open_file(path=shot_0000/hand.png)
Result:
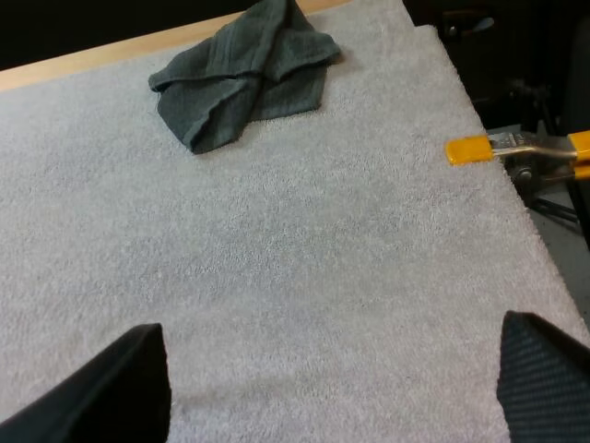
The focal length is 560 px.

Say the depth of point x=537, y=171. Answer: The depth is 46.5 cm.
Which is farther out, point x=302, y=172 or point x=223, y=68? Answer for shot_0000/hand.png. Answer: Point x=223, y=68, by depth.
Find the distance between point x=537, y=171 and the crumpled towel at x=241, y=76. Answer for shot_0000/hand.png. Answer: Somewhere around 29.4 cm.
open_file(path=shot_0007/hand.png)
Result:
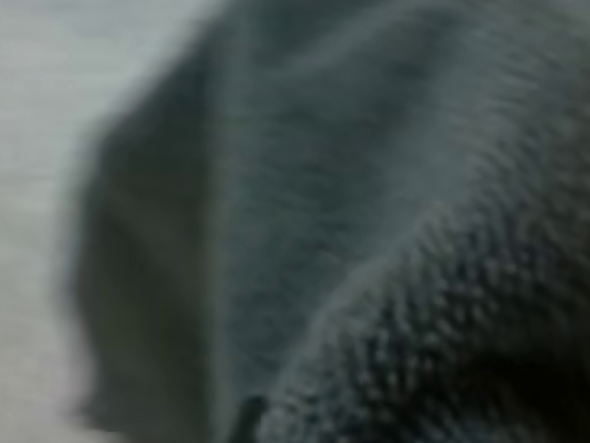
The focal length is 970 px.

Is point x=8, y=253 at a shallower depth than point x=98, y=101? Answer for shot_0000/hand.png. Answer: yes
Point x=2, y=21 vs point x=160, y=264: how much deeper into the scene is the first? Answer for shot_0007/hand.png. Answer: My estimate is 6.2 cm.
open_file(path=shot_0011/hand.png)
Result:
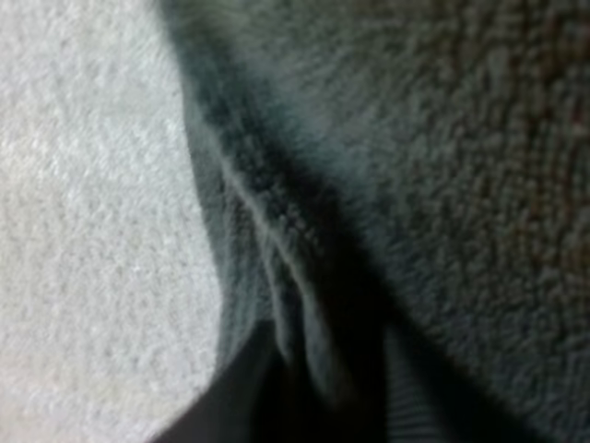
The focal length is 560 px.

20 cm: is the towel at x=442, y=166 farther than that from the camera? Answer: no
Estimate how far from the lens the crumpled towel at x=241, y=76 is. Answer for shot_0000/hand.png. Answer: Roughly 56.8 cm.
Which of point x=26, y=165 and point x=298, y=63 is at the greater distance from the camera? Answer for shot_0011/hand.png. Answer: It would be point x=26, y=165.
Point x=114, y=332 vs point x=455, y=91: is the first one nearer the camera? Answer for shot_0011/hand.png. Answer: no
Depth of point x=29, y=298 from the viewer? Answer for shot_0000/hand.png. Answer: Looks like 45.5 cm.
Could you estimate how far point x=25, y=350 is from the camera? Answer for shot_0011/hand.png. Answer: Estimated at 21.9 cm.
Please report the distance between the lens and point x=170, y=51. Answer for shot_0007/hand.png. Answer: It's roughly 32.4 cm from the lens.
